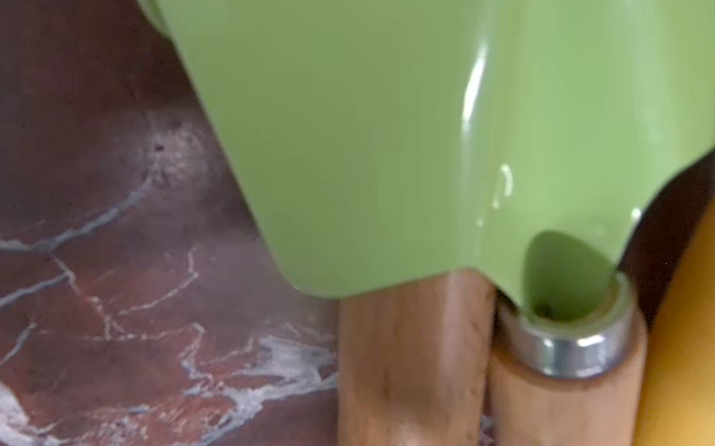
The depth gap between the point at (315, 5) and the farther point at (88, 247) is 3.3 centimetres.
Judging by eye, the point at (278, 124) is 6.6 centimetres from the camera.
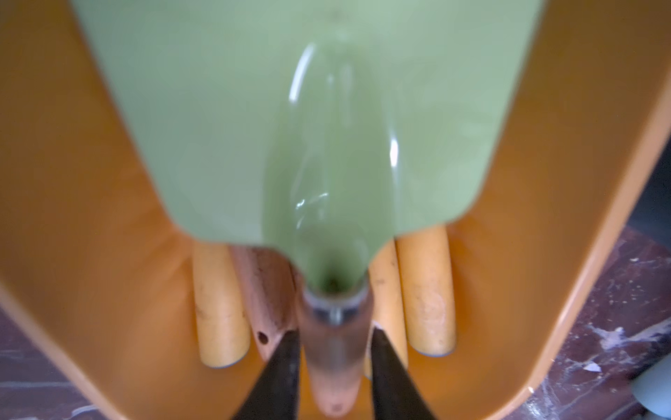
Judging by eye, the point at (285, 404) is 7.1 centimetres from the camera.
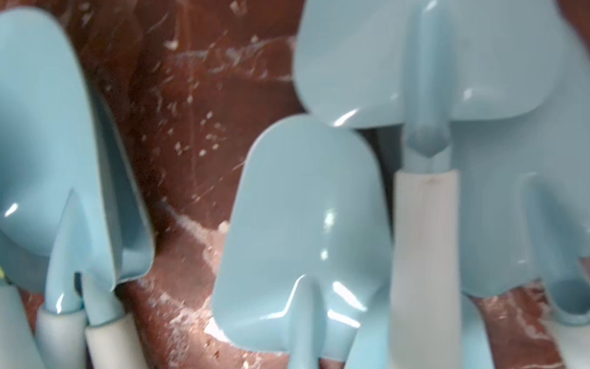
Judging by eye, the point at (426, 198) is 10.2 centimetres from the camera.
